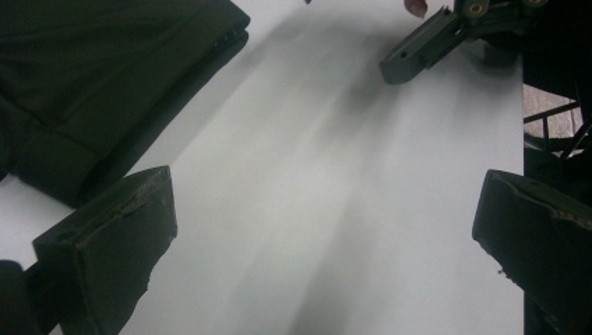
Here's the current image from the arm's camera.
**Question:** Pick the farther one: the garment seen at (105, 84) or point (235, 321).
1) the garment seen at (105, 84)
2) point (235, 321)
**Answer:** 1

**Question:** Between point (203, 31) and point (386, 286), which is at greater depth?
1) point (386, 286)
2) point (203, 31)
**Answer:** 2

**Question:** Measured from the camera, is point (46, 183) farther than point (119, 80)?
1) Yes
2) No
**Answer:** 2

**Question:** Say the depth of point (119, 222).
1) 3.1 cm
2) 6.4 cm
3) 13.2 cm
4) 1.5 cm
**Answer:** 2

